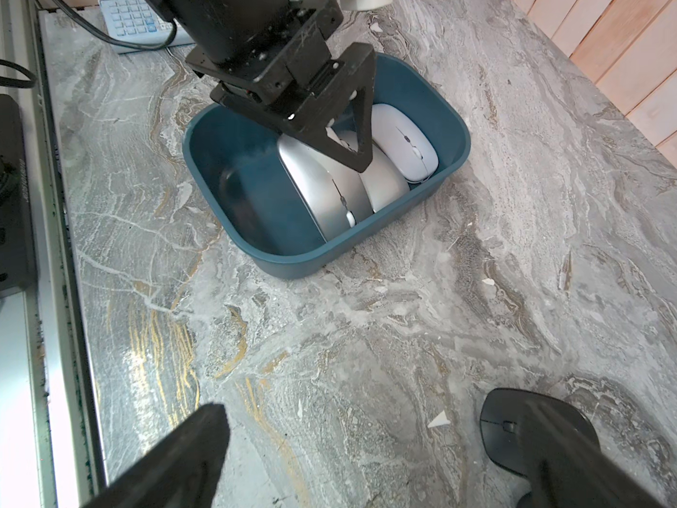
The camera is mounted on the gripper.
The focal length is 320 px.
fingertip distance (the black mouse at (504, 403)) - 8.1 inches
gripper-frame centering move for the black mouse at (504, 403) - 4.0 inches to the right and 5.5 inches down
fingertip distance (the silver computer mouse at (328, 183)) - 8.7 inches
